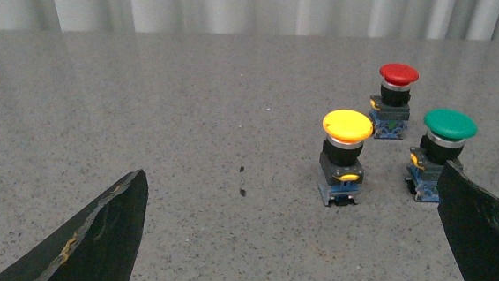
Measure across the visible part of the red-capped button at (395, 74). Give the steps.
Real span ≈ 3.6 cm
Endpoints: (381, 74), (418, 74)
Apparent span = 418 - 381 = 37 px
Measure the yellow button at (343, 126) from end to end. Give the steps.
Real span ≈ 3.8 cm
Endpoints: (323, 126), (372, 126)
Apparent span = 372 - 323 = 49 px
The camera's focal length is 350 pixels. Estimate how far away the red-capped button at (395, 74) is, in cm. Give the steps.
Depth = focal length · real span / apparent span = 350 · 3.6 / 37 = 34.1 cm
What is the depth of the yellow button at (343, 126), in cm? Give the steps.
Depth = focal length · real span / apparent span = 350 · 3.8 / 49 = 27.1 cm
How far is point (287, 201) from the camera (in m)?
0.304
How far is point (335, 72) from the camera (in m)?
0.544
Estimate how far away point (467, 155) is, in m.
0.360
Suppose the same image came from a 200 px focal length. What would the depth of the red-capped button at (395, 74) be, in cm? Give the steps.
Depth = focal length · real span / apparent span = 200 · 3.6 / 37 = 19.5 cm
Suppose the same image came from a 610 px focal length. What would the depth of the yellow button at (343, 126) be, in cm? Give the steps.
Depth = focal length · real span / apparent span = 610 · 3.8 / 49 = 47.3 cm
